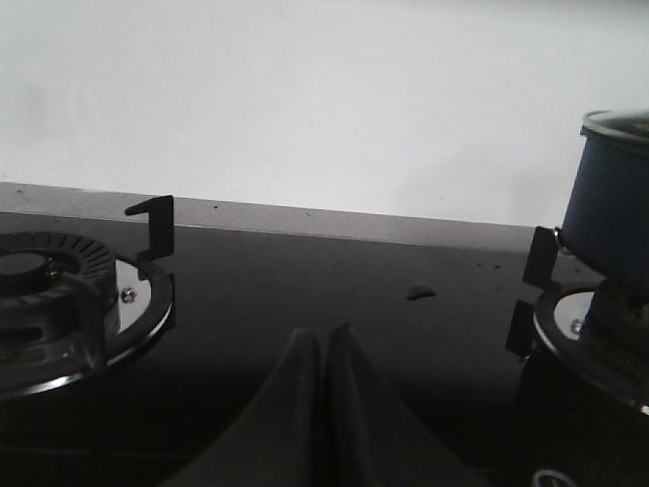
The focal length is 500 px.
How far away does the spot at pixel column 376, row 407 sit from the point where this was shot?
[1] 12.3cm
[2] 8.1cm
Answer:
2
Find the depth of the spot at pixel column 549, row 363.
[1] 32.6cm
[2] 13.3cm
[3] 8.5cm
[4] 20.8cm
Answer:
1
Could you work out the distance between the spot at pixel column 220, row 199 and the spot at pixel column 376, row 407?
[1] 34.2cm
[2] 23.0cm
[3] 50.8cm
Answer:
3
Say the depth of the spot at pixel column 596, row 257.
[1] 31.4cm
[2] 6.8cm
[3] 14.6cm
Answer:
1
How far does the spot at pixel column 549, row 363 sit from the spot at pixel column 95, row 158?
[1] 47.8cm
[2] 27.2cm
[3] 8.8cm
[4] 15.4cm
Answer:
1
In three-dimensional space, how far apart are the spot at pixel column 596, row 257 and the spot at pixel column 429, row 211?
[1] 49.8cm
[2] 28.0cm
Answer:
2
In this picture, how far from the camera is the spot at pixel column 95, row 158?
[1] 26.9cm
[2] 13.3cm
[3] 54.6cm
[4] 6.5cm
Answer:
3
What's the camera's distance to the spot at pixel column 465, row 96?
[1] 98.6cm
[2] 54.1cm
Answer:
2
